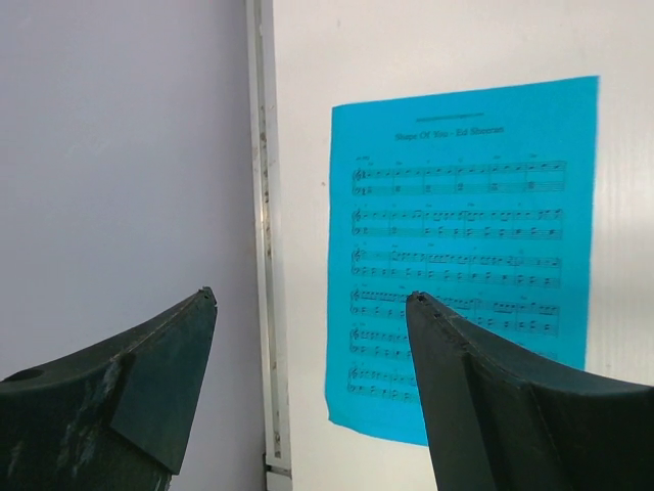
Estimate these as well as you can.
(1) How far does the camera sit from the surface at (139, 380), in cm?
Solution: 8.8 centimetres
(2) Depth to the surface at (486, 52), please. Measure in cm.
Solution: 31.2 centimetres
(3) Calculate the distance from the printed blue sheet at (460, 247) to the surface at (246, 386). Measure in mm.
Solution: 268 millimetres
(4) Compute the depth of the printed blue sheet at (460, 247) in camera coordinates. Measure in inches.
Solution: 12.9 inches
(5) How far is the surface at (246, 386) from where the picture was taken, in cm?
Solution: 43.1 centimetres
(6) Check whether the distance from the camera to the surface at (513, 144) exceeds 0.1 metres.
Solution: Yes
